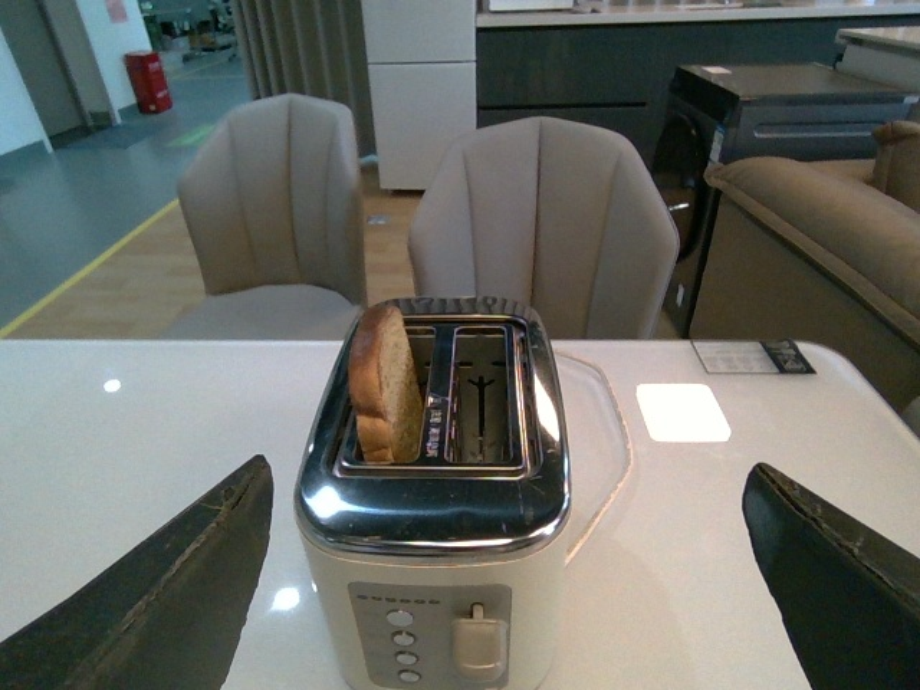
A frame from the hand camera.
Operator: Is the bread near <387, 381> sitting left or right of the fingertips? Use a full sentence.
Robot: Relative to the gripper, the bread near <387, 381> is on the left.
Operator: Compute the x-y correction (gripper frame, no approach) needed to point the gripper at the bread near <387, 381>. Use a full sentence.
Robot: To line the gripper up with the bread near <387, 381> in its own frame, it should move 5.1 cm to the left and 11.4 cm down.
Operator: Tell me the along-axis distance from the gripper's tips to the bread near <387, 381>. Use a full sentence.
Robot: The fingertips would come level with the bread near <387, 381> after a forward move of 20.7 cm.
